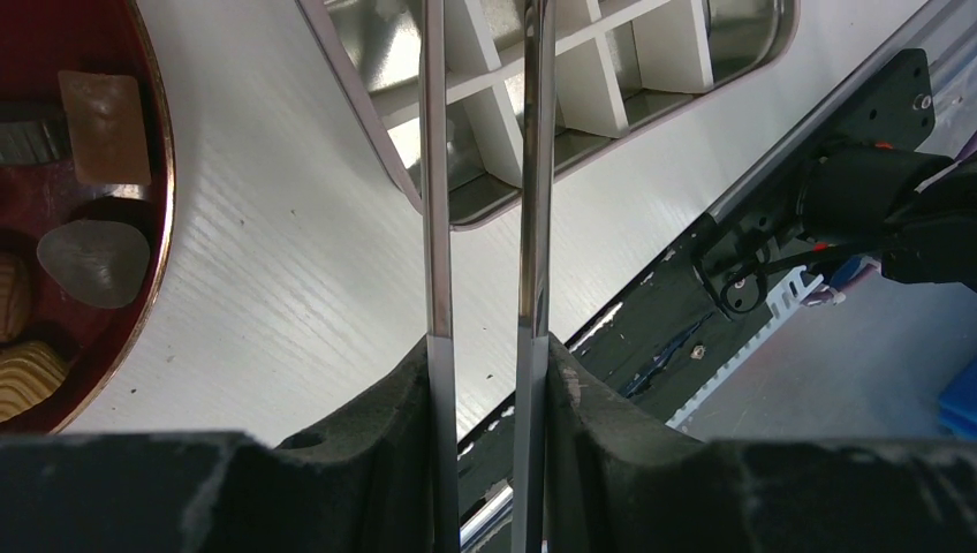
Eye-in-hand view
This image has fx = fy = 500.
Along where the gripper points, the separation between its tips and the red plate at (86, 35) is 87 millimeters.
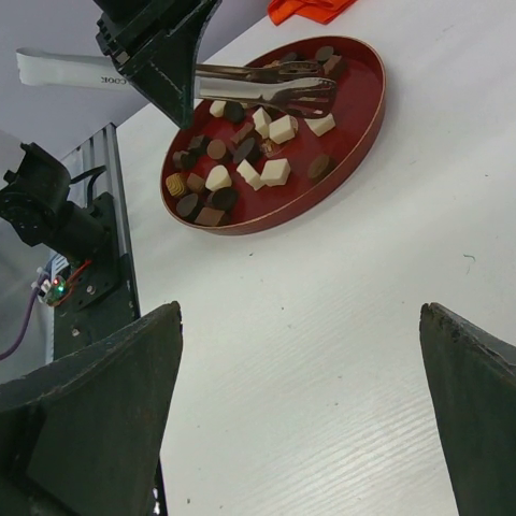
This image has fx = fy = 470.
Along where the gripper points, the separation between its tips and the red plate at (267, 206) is 276 millimeters.
